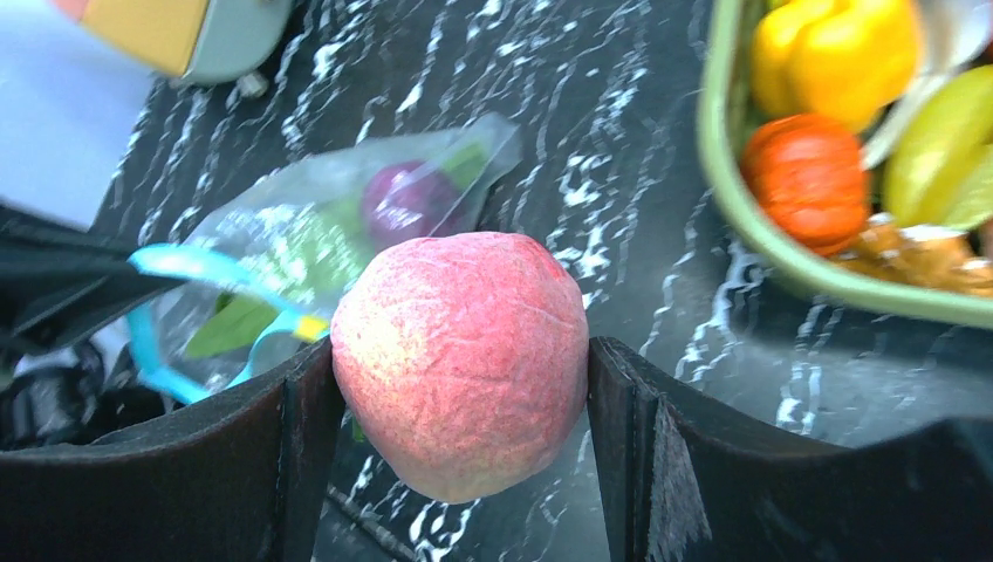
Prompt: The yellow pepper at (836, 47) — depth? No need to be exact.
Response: Approximately 25 centimetres.

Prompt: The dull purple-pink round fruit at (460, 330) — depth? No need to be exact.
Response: Approximately 11 centimetres.

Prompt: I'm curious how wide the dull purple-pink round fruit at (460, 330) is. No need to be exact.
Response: 6 centimetres

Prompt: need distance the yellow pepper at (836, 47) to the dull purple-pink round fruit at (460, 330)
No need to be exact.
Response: Close to 25 centimetres.

